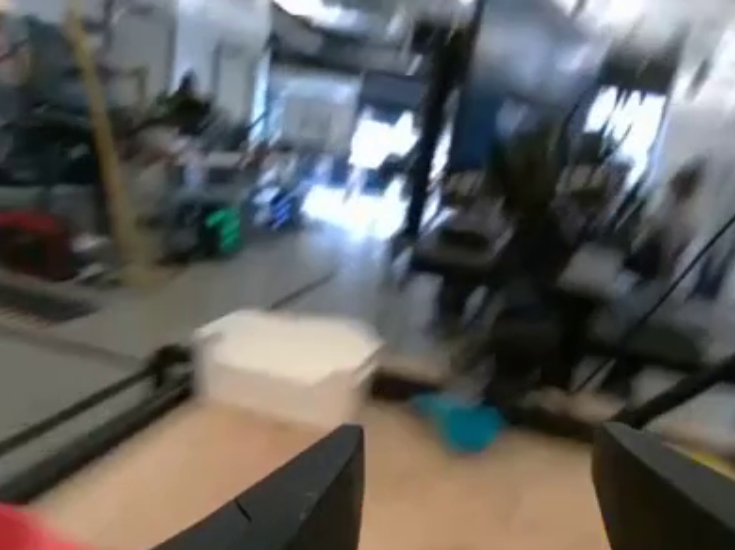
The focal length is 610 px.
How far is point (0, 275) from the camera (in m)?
3.575
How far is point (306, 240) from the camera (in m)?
4.587
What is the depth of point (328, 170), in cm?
443.8
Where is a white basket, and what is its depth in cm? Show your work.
Location: (279, 377)
Opposite edges: (195, 352), (370, 377)
Span in the image = √((370 - 195)² + (377 - 352)²) = 177 px
Real span ≈ 20.2 cm
Depth = focal length × real span / span in the image = 610 × 20.2 / 177 = 69.6 cm
